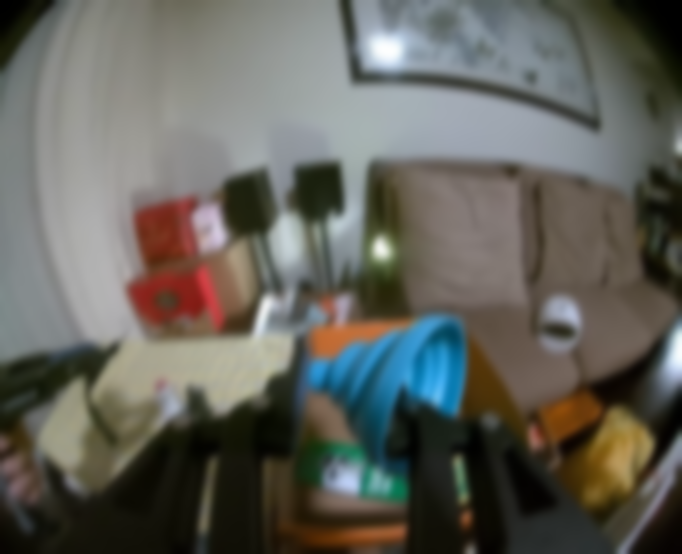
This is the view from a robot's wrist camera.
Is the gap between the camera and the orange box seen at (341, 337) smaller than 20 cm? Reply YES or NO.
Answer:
NO
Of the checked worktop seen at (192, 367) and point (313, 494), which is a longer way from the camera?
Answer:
the checked worktop seen at (192, 367)
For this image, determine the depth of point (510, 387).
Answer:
53.5 cm
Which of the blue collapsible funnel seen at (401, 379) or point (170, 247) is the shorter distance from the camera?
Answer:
the blue collapsible funnel seen at (401, 379)
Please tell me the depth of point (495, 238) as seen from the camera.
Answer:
83.8 cm
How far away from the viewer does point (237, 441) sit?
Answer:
6.0 cm
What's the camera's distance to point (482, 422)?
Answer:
6.4 cm
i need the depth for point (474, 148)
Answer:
99.2 cm
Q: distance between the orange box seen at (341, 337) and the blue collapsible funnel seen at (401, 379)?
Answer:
32.9 cm
